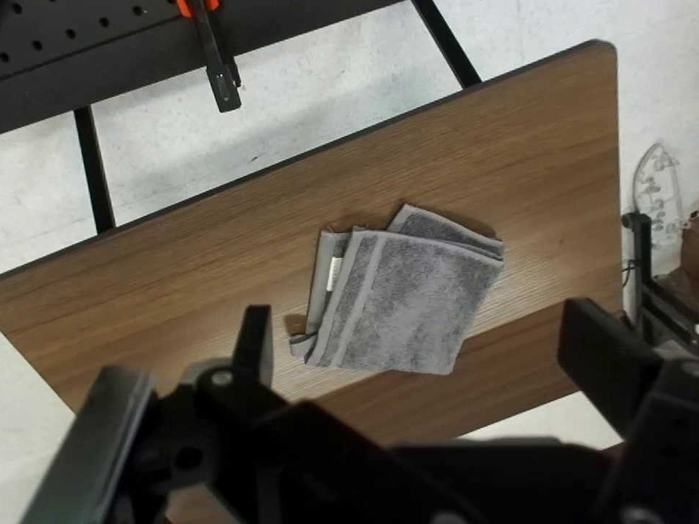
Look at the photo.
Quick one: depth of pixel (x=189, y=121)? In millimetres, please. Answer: ~1099 mm
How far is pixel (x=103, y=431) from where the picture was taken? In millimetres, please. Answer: ~94 mm
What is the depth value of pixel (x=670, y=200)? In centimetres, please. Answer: ~134.3 cm
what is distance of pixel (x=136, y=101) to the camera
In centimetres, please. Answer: ~106.1 cm
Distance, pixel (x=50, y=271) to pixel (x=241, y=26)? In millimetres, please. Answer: ~279 mm
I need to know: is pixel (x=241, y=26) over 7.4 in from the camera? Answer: Yes
